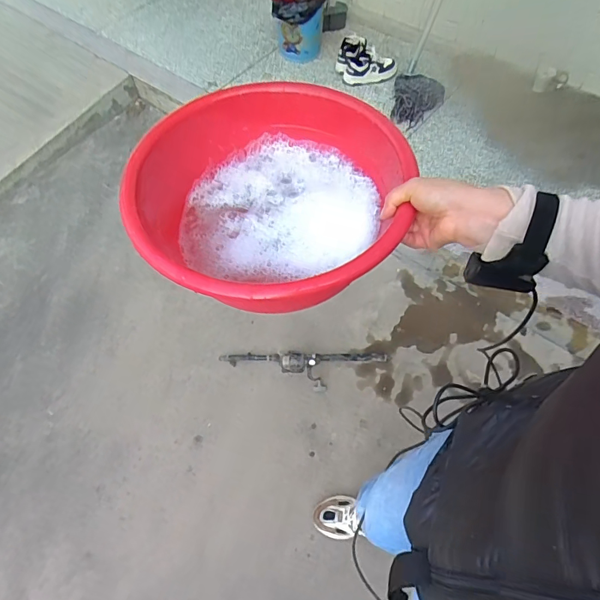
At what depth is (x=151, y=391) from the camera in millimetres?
1347

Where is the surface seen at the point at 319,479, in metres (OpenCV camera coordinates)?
(0.057, 0.513, 1.199)

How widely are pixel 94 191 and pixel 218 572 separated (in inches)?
60.76

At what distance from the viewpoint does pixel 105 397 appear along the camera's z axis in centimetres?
133.8

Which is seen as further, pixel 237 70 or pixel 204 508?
pixel 237 70

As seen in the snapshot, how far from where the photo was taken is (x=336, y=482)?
3.914 ft

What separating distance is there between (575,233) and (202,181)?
1.584ft

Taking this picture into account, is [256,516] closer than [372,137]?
No

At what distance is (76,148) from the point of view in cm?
181.2

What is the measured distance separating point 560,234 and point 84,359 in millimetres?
1411

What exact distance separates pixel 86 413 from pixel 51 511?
10.87 inches

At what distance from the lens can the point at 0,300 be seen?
1529 mm

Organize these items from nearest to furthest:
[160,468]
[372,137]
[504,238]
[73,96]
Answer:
[504,238]
[372,137]
[160,468]
[73,96]

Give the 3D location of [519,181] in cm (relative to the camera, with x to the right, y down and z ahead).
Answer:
(81.5, -43.8, 155.4)

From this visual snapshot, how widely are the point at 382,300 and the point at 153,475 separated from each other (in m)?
0.911

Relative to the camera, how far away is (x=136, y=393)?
1347 millimetres

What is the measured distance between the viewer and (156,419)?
1.301m

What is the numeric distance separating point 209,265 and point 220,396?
2.741 ft

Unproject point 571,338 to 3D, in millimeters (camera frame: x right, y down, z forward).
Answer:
(840, 119, 1293)

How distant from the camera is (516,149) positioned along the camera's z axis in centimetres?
157.6

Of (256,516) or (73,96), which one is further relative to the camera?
(73,96)

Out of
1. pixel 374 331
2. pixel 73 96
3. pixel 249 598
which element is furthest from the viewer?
pixel 73 96

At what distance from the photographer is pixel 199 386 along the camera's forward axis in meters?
1.338
